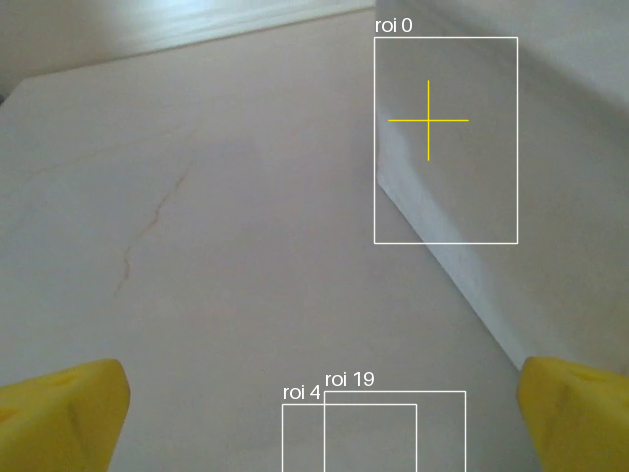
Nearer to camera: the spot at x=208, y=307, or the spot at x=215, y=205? spot at x=208, y=307
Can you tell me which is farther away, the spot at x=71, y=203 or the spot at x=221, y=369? spot at x=71, y=203
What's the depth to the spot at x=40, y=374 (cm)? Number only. 17.5
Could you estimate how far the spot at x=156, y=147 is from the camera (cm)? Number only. 28.8
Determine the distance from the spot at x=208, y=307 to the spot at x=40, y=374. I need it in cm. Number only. 8.1
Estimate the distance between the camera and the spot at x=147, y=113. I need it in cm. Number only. 32.5
